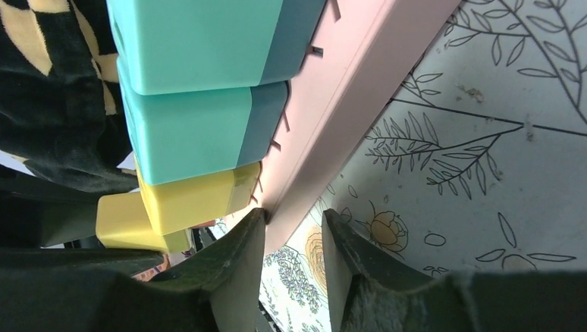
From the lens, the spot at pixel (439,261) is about 10.7 cm away.
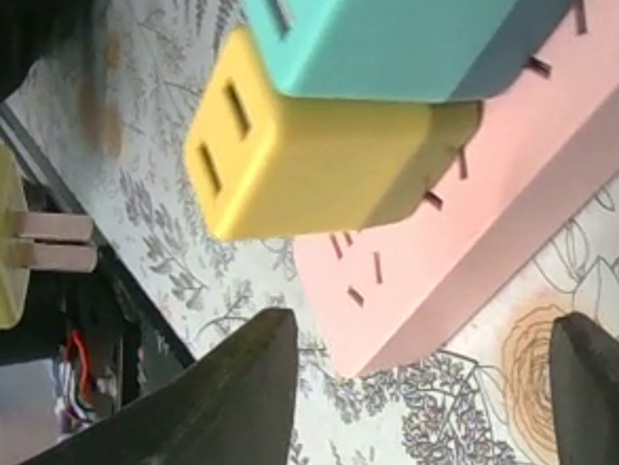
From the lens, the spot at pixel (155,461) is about 8.6 cm away.
